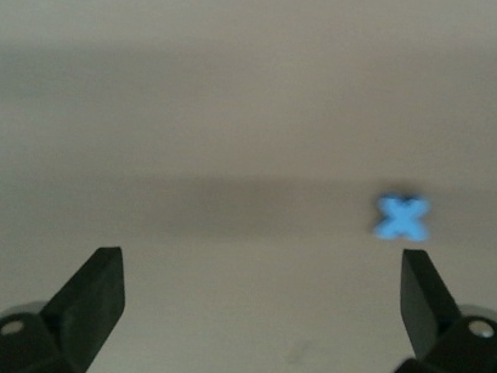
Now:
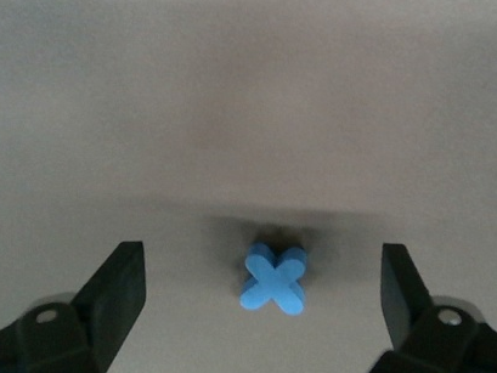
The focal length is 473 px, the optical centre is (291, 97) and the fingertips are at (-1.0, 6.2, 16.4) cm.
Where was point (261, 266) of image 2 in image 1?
[393, 205]
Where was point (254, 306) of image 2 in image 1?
[389, 237]
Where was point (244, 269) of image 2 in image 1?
[377, 210]
